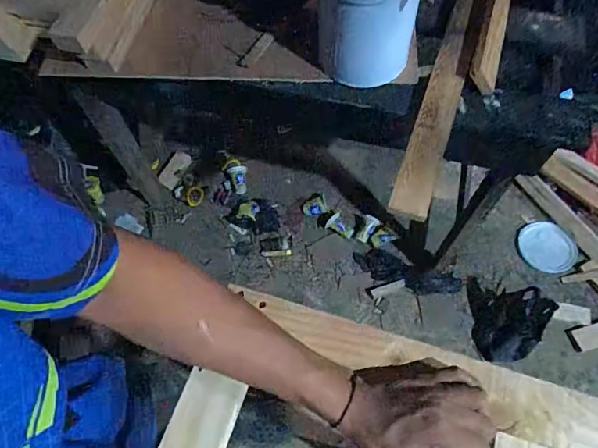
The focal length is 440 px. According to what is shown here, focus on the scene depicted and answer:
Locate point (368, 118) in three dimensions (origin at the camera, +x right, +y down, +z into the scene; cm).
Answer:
(24.5, -37.3, 156.5)

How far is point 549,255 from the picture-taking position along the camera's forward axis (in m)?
1.498

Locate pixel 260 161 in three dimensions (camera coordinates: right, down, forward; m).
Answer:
(-0.150, -0.246, 1.741)

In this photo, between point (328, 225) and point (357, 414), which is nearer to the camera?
point (357, 414)

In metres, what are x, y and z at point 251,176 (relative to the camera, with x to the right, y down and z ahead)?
(-0.184, -0.186, 1.714)

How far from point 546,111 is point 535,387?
1295mm

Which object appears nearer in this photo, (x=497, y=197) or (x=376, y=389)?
(x=376, y=389)

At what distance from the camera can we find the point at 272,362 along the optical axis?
38.2cm

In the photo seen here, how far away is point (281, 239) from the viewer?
1.613 meters

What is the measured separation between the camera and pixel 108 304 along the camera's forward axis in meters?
0.343

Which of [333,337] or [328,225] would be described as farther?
[328,225]

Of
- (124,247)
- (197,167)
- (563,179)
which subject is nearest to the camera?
(124,247)

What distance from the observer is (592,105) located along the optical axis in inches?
59.64

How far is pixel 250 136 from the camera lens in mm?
1743

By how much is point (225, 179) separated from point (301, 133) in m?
0.342

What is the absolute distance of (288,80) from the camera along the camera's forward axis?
34.70 inches

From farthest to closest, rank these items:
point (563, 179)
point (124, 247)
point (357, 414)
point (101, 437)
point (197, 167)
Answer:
point (197, 167) → point (563, 179) → point (101, 437) → point (357, 414) → point (124, 247)

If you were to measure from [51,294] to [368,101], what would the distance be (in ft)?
4.416

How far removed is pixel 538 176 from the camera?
5.018ft

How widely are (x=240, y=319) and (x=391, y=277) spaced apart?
1164 mm

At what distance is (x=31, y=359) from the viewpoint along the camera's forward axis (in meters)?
0.287

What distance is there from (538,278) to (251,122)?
1.162 metres

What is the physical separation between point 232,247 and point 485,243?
905 mm
